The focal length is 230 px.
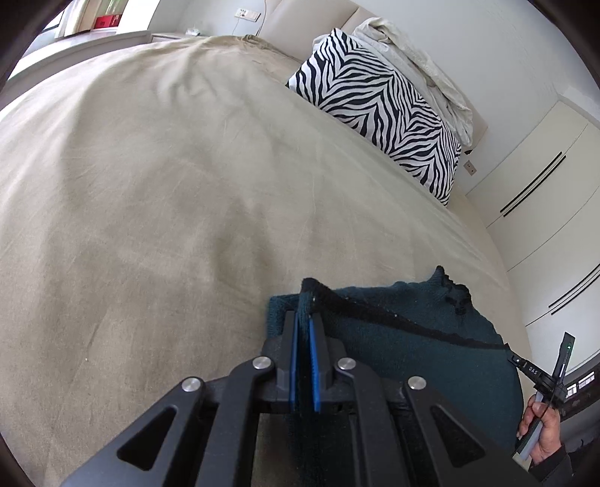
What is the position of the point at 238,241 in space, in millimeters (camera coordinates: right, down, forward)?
(-38, -11, 135)

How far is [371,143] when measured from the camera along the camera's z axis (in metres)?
0.501

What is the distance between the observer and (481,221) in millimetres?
976

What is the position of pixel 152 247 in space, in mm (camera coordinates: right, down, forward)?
(-77, -6, 101)

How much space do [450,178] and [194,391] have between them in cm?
77.7

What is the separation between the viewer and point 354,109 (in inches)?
18.60

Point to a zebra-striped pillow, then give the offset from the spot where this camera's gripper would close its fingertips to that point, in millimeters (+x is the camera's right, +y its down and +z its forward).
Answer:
(379, 116), offset (200, -398, 348)

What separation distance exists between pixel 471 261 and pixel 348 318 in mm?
472

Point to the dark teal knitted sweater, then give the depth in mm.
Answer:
(412,359), 151 mm

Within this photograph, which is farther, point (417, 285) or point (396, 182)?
point (396, 182)

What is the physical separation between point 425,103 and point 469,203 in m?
0.830

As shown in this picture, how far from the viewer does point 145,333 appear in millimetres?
79

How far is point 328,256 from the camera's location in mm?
173

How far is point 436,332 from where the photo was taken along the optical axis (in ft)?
0.614

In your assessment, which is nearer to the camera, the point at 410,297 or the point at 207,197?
the point at 207,197

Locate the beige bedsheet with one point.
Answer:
[168, 187]

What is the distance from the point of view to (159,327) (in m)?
0.084

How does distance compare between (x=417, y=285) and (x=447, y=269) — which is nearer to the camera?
(x=417, y=285)

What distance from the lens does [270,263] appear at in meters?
0.141

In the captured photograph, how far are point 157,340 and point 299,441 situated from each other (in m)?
0.080
